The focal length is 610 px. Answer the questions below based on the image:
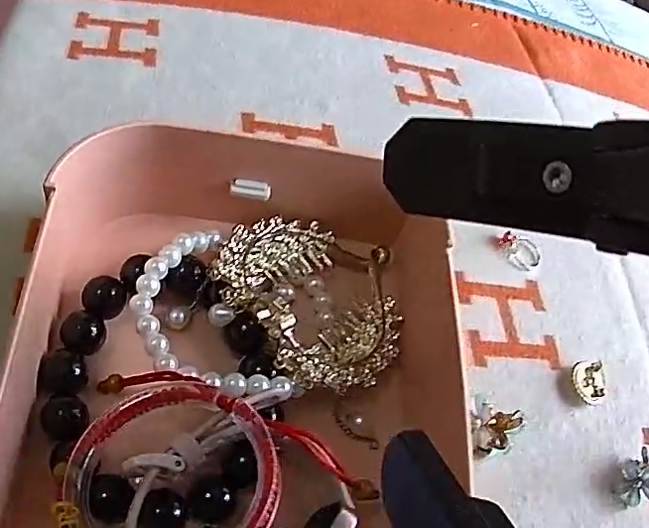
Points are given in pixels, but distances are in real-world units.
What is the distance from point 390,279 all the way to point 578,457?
10.6 centimetres

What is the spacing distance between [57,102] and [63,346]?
130 millimetres

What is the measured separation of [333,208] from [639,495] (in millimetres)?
176

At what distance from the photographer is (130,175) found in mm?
202

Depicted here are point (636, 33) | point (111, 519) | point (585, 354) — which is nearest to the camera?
point (111, 519)

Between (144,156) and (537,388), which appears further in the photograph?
(537,388)

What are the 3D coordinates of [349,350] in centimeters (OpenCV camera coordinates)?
(0.9, 2.9, 20.8)

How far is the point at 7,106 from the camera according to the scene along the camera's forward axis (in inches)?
9.67

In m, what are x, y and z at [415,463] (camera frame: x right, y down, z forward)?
(0.017, 0.034, 0.101)

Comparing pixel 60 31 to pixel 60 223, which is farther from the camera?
pixel 60 31

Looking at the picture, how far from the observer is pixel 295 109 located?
291 millimetres

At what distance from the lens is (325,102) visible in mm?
299

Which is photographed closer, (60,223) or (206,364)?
(60,223)

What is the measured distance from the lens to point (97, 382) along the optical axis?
7.25 inches

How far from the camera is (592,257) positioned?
11.44 inches

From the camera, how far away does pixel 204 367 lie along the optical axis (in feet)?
0.650

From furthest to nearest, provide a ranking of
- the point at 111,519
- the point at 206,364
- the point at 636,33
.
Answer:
1. the point at 636,33
2. the point at 206,364
3. the point at 111,519

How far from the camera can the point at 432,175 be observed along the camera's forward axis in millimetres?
112

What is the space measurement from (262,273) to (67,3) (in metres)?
0.211

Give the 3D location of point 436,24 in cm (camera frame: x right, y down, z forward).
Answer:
(7.9, -15.5, 37.9)

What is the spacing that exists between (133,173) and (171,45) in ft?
0.416

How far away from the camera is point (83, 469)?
15.0 centimetres

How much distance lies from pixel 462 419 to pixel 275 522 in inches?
2.55
